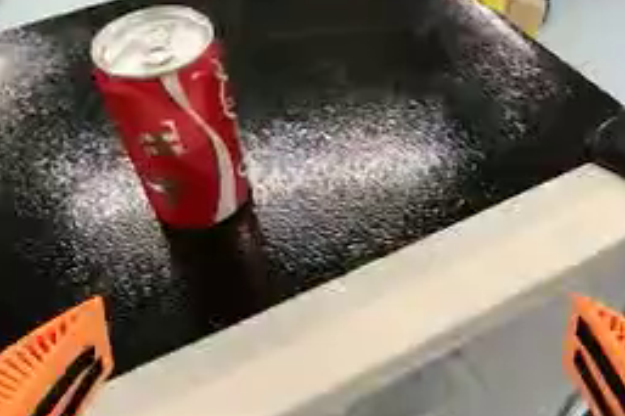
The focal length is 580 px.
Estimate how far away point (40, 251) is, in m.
0.318
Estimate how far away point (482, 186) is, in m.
0.330
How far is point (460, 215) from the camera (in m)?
0.316
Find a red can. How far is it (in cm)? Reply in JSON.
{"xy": [159, 74], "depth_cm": 24.2}
